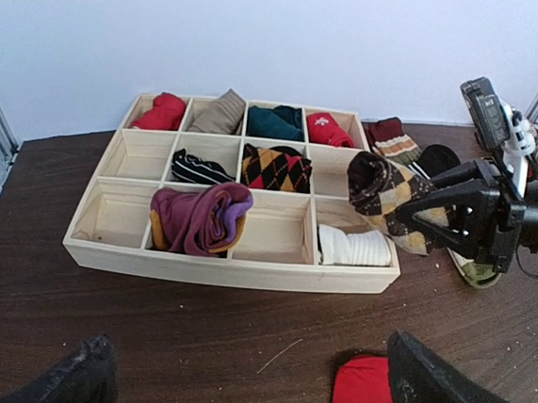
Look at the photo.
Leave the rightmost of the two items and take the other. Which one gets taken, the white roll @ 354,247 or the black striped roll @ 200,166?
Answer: the black striped roll
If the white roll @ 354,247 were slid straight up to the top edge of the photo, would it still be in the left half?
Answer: no
